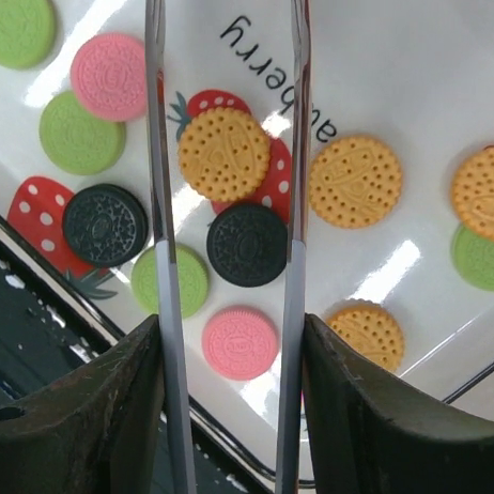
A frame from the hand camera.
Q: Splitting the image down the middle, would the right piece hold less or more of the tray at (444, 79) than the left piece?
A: more
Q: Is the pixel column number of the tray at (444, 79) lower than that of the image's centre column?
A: no
